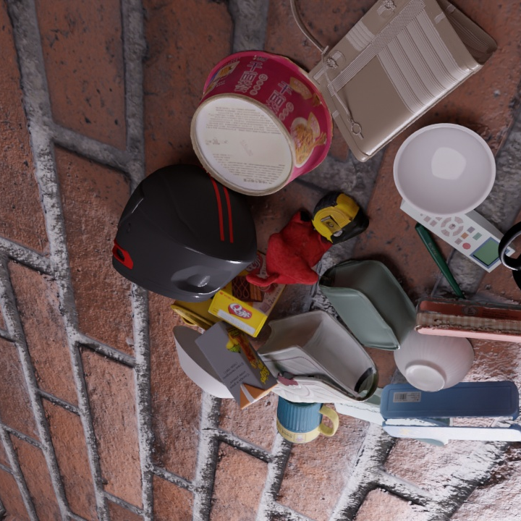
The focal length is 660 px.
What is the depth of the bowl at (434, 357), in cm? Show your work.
Endpoints: (394, 358), (474, 358)
True size ≈ 11.7 cm
Apparent size = 474 − 394 = 80 px
Depth = focal length × true size / apparent size = 660 × 11.7 / 80 = 96.5 cm
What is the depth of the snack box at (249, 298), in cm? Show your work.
Endpoints: (264, 254), (227, 322)
True size ≈ 11.5 cm
Apparent size = √((264 − 227)² + (322 − 254)²) = 77 px
Depth = focal length × true size / apparent size = 660 × 11.5 / 77 = 98.6 cm
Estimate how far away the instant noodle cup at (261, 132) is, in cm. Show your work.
Endpoints: (259, 50), (259, 196)
True size ≈ 17.8 cm
Apparent size = 196 − 50 = 146 px
Depth = focal length × true size / apparent size = 660 × 17.8 / 146 = 80.5 cm
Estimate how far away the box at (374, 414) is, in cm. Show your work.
Endpoints: (334, 404), (447, 443)
True size ≈ 20.0 cm
Apparent size = √((447 − 334)² + (443 − 404)²) = 120 px
Depth = focal length × true size / apparent size = 660 × 20.0 / 120 = 110.0 cm
